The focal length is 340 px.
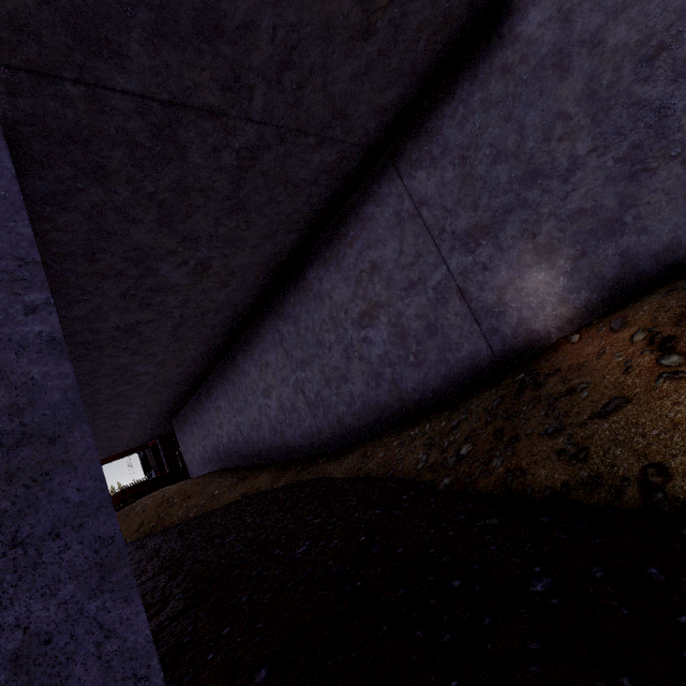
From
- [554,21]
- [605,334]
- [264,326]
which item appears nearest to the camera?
[605,334]

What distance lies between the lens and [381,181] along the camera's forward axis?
14.4ft

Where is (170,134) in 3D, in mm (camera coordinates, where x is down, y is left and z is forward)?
(-1750, 1444, 2879)

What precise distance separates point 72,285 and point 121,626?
4213 mm

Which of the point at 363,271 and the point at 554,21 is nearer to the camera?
the point at 554,21

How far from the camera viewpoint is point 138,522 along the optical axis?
9.42 m

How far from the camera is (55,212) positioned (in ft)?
10.2

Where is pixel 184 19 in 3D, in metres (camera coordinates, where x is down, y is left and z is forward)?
(-2.07, 1.01, 2.20)

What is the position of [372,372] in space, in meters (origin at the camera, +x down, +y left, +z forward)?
(0.45, -0.45, 5.27)

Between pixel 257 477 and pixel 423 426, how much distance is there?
5413 mm

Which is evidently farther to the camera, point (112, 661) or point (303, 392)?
point (303, 392)

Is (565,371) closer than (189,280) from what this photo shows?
Yes

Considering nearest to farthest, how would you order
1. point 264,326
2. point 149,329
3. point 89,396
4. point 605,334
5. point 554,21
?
point 605,334, point 554,21, point 149,329, point 264,326, point 89,396

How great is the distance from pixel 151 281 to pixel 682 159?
5.57 meters

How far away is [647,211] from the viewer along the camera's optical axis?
2.62 m

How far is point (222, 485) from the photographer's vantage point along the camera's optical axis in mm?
8977

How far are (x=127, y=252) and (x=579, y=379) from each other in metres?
4.63

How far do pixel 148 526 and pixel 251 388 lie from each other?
14.9 feet

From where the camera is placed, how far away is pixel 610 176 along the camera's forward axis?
274 centimetres

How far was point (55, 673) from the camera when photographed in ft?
3.50

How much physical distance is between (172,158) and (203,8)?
1.21 m

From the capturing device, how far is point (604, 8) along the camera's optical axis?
8.41ft

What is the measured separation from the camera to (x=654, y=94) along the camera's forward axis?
2.47 meters
